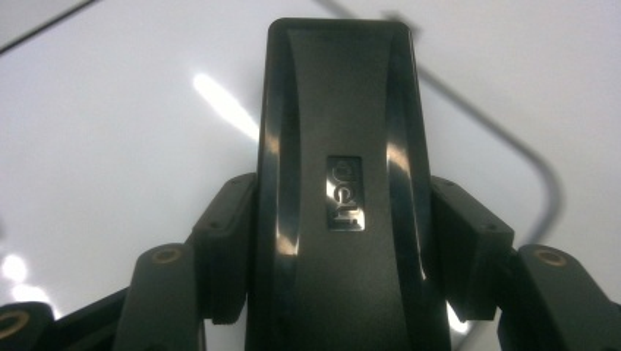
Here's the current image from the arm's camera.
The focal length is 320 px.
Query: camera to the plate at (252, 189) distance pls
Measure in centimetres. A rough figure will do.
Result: I don't see a plate.
Query: Locate the black Dell power adapter and estimate the distance from the camera (centimetres).
Result: (340, 110), 9 centimeters
Query: Say how far point (404, 316) is from point (363, 239). Measure in centimetres. A rough figure will do.
Result: Just about 2 centimeters.
Query: distance camera point (454, 211)
Measure in centimetres. A rough figure will do.
Result: Looks like 7 centimeters.
